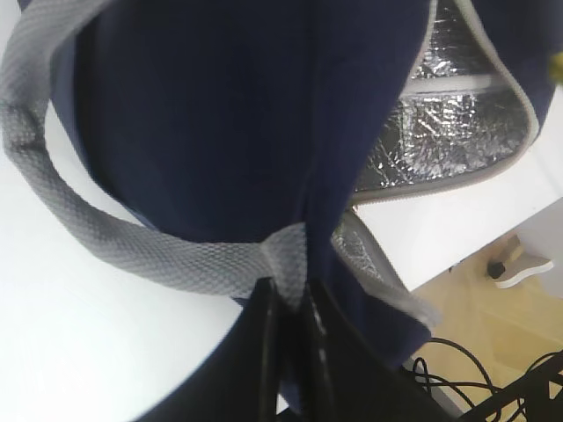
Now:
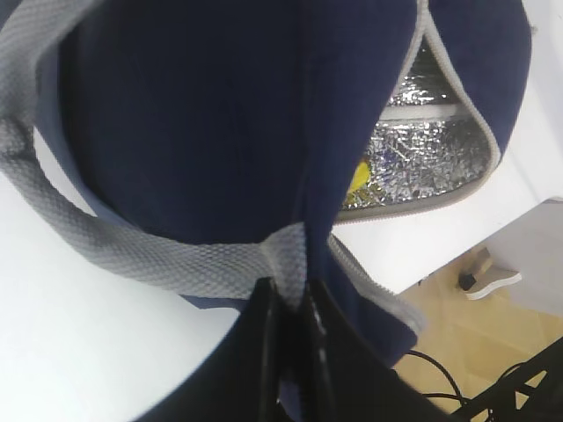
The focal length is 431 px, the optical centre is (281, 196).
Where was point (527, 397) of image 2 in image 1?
[561, 387]
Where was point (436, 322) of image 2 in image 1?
[464, 310]
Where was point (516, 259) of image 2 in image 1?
[548, 247]
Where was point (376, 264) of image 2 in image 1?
[403, 252]
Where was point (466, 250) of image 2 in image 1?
[497, 237]
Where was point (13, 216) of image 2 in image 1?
[44, 206]
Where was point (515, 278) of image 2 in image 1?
[546, 266]
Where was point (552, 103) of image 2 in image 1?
out of view
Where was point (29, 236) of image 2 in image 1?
[60, 224]
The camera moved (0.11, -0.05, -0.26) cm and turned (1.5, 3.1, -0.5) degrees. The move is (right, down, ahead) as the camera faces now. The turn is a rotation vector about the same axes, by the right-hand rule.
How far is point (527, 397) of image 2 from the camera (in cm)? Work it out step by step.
In image 1: (561, 387)
Lens distortion: small
With the camera's turn undone = (561, 387) rotated by (-1.5, -3.1, 0.5) degrees = (530, 396)
Shift in x = 530 - 527 = 3 px, too small to triangulate
Depth ~ 55.7 cm
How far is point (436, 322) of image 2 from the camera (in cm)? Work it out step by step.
In image 1: (464, 310)
Lens distortion: small
With the camera's turn undone = (464, 310) rotated by (-1.5, -3.1, 0.5) degrees = (437, 321)
Shift in x = 437 - 436 = 1 px, too small to triangulate
Depth ~ 146.1 cm
